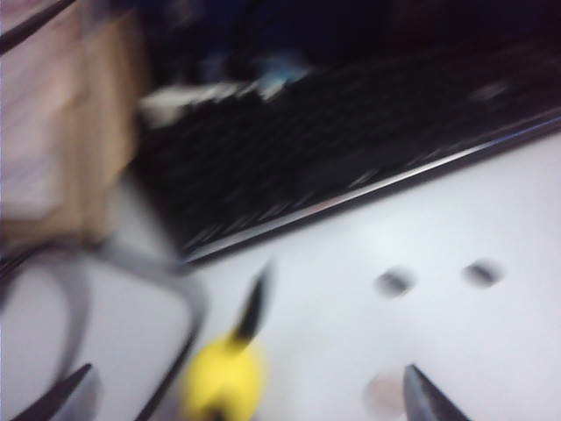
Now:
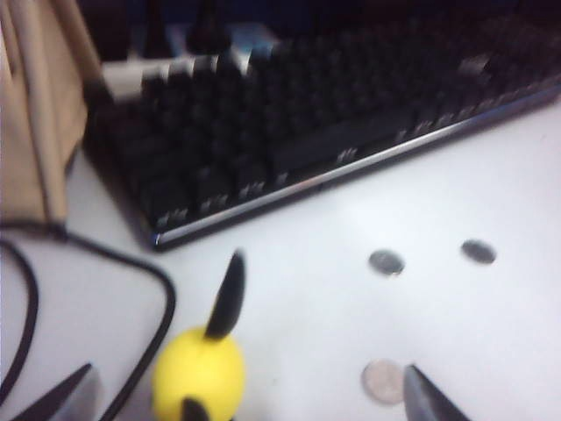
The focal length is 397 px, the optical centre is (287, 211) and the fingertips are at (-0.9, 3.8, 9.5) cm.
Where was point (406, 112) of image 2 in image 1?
[416, 140]
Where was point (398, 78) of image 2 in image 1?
[409, 108]
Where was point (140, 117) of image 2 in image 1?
[177, 145]
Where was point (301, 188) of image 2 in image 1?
[317, 210]
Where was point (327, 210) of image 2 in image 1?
[342, 231]
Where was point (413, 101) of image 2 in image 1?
[423, 129]
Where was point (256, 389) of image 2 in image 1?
[273, 396]
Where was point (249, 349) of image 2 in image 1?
[268, 359]
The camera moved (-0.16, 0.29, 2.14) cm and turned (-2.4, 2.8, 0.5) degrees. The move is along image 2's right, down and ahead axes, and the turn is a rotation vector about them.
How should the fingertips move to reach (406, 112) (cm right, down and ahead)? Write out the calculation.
Same point in image 1: (416, 140)
Lens distortion: small, but the parallax is too slight for a reliable depth
Estimated depth ≈ 27.4 cm
Right of the camera = (x − centre x) × depth ÷ focal length = (406 − 287) × 27.4 ÷ 397 = 8.2 cm
Down from the camera = (y − centre y) × depth ÷ focal length = (112 − 211) × 27.4 ÷ 397 = -6.8 cm
Offset = (right, down, depth) − fingertips = (8.2, -6.8, 27.4) − (-0.9, 3.8, 9.5) = (9.1, -10.6, 17.9) cm
Between the fingers? no
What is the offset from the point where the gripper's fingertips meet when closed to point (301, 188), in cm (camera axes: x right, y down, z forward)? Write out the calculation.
Same point in image 1: (317, 210)
Lens distortion: small
With the camera's turn undone = (317, 210) rotated by (2.4, -2.8, -0.5) degrees = (297, 193)
Parallax in y = 193 − 188 = 5 px, too small to triangulate
Estimated depth ≈ 23.7 cm
Right of the camera = (x − centre x) × depth ÷ focal length = (301 − 287) × 23.7 ÷ 397 = 0.8 cm
Down from the camera = (y − centre y) × depth ÷ focal length = (188 − 211) × 23.7 ÷ 397 = -1.4 cm
Offset = (right, down, depth) − fingertips = (0.8, -1.4, 23.7) − (-0.9, 3.8, 9.5) = (1.7, -5.2, 14.2) cm
Between the fingers? no
